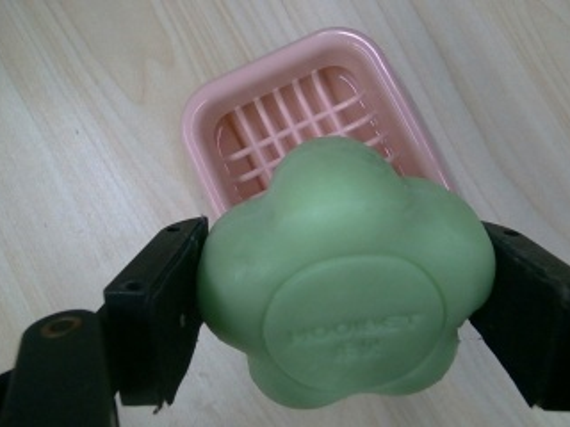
Of the pair the pink slatted soap dish near (x=312, y=111) and the green flower-shaped soap near (x=344, y=287), the one farther out is the pink slatted soap dish.
A gripper closing on the green flower-shaped soap near (x=344, y=287) needs an opening of about 0.055 m.
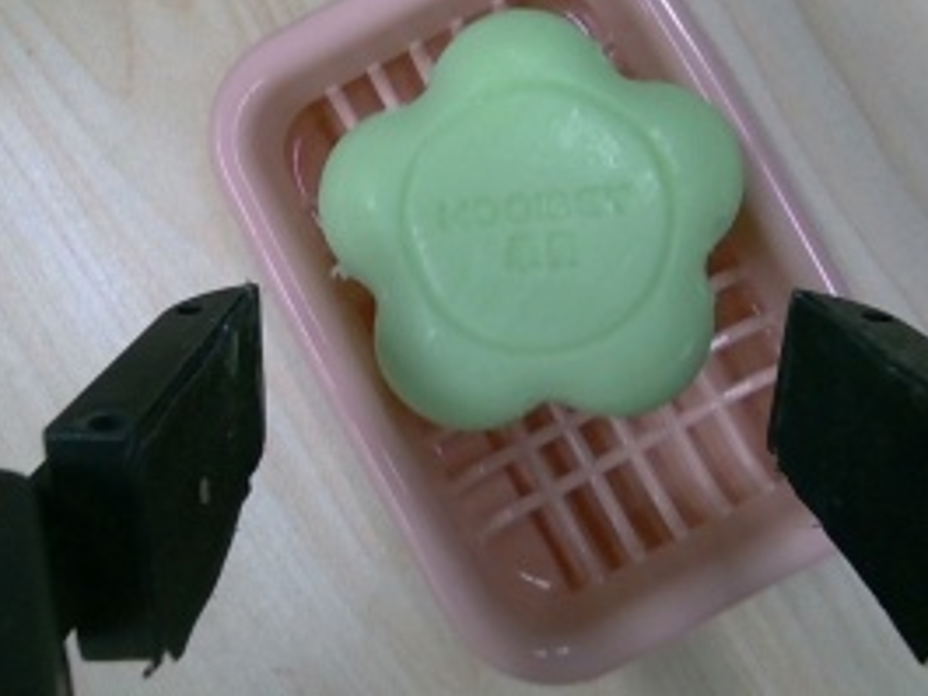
Of the pair the green flower-shaped soap near (x=527, y=218) and the pink slatted soap dish near (x=278, y=85), the one farther out is the pink slatted soap dish.
